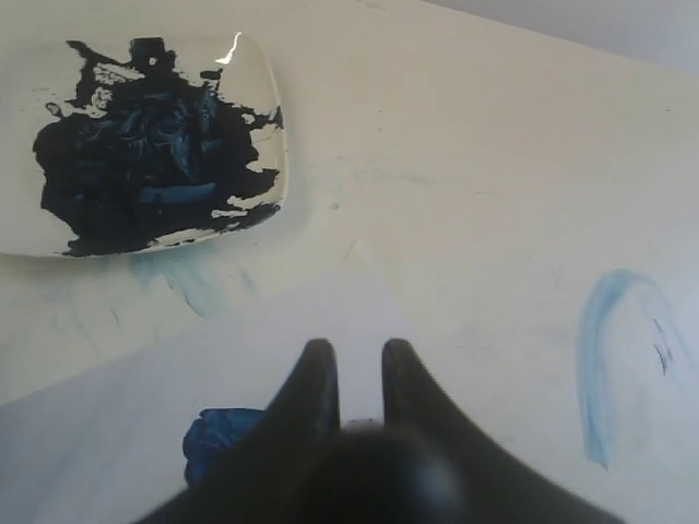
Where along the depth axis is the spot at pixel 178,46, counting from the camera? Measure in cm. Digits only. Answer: 53.3
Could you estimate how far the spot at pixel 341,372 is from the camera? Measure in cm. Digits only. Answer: 36.2
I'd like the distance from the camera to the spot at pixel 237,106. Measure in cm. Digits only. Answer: 49.4
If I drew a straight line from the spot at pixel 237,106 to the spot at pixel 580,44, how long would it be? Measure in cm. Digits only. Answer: 38.2
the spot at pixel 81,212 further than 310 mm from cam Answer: yes
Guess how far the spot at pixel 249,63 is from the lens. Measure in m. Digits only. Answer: 0.516
